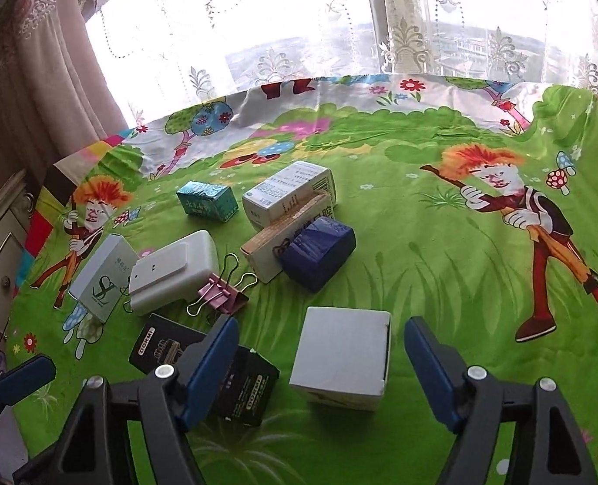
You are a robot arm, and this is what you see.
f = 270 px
<question>From the camera's point of view, is point (325, 163) more than 0.2 meters away?</question>
<answer>Yes</answer>
<question>I want the depth gap: how far behind point (474, 327) is point (504, 134), in metres?</question>
<answer>0.140</answer>
<question>is the camera less than 0.07 meters away from point (382, 290)</question>
<answer>No</answer>
<question>Checking: how far is point (243, 381) from my camera right now, in metres?</question>
<answer>0.112</answer>
<question>So how far away from us is point (141, 171) in this picture, in metres?</question>
<answer>0.457</answer>
<question>need distance point (325, 163) to point (382, 290)
Report lengths in metres.</question>
<answer>0.188</answer>
